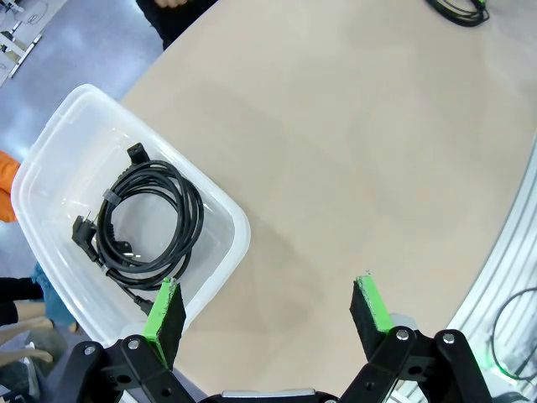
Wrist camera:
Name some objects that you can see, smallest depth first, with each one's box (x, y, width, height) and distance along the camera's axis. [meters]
coiled black power cable: [73, 144, 131, 167], 0.370 m
white plastic bin: [12, 85, 238, 260], 0.405 m

